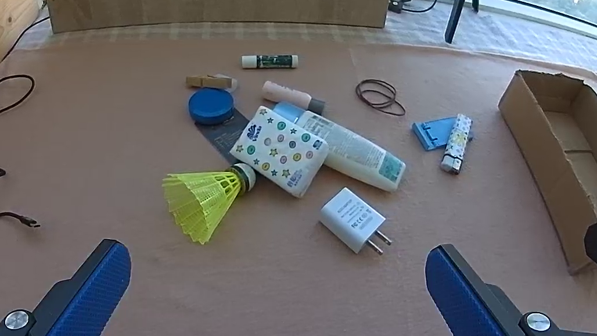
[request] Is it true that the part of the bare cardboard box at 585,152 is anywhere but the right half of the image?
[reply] no
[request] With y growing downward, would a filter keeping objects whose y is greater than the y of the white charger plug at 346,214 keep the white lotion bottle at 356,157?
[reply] no
